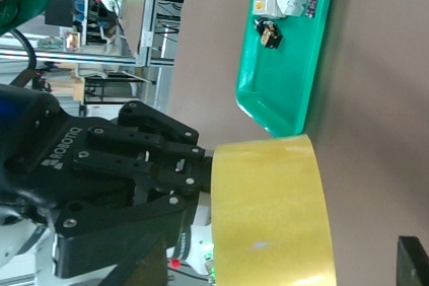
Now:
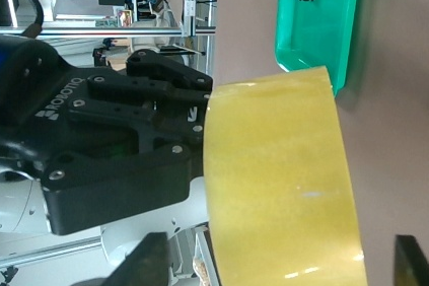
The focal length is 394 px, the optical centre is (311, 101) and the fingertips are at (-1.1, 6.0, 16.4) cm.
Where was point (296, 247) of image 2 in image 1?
out of view
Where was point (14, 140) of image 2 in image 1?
[25, 188]
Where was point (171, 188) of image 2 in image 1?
[167, 235]
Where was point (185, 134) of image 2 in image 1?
[178, 186]
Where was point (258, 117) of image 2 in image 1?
[256, 180]
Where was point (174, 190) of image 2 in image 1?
[169, 237]
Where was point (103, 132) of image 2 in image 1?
[105, 181]
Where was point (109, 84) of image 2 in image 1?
[107, 136]
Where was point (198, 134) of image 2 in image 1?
[190, 186]
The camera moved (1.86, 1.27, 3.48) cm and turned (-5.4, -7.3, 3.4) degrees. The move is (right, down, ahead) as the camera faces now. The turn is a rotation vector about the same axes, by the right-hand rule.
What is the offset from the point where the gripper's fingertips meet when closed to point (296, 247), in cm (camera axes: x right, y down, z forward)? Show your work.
Same point in image 1: out of view, so can't triangulate
Depth ≈ 13.0 cm
Right of the camera = (x - centre x) * depth / focal length = (296 - 311) * 13.0 / 394 = -0.5 cm
Down from the camera = (y - centre y) * depth / focal length = (247 - 101) * 13.0 / 394 = 4.8 cm
From the fingertips = (right, down, depth) - fingertips = (-0.5, 4.8, 13.0) - (-1.1, 6.0, 16.4) = (0.6, -1.2, -3.4) cm
If I closed now, would that point be between the fingertips? maybe
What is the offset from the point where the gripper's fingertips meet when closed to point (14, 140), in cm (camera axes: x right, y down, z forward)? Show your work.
Same point in image 1: (25, 188)
Lens distortion: small
With the camera's turn undone = (25, 188) rotated by (5.4, 7.3, -3.4) degrees = (103, 158)
Disparity in x = 103 - 14 = 89 px
Pixels from centre = 103 - 311 = -208 px
Depth = (focal length * move right - pixels from centre * move ahead) / disparity = (394 * 1.86 - (-208) * 3.48) / 89 = (732.84 - (-723.84)) / 89 = 1456.68 / 89 = 16.4 cm
Right of the camera = (x - centre x) * depth / focal length = (14 - 311) * 16.4 / 394 = -12.4 cm
Down from the camera = (y - centre y) * depth / focal length = (140 - 101) * 16.4 / 394 = 1.6 cm
From the fingertips = (right, down, depth) - fingertips = (-12.4, 1.6, 16.4) - (-1.1, 6.0, 16.4) = (-11.3, -4.4, 0.0) cm
If I closed now, would that point be between the fingertips? no
